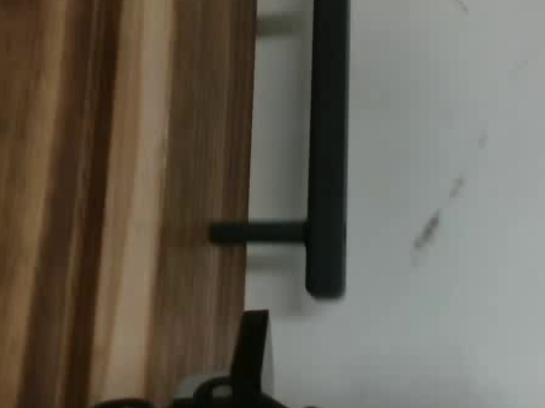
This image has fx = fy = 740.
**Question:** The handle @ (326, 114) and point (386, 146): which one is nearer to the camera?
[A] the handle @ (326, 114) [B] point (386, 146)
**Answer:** [A]

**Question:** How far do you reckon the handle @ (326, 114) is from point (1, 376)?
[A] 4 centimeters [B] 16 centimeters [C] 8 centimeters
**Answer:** [B]

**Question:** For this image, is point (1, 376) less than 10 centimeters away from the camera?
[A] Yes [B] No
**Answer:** [B]

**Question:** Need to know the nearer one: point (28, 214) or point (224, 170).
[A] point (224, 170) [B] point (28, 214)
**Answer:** [B]

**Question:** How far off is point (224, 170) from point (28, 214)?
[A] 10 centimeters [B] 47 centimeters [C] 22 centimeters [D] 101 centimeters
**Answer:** [A]

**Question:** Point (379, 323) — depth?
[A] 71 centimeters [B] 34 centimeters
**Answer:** [B]

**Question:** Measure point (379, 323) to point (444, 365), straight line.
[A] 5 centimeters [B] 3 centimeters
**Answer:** [B]

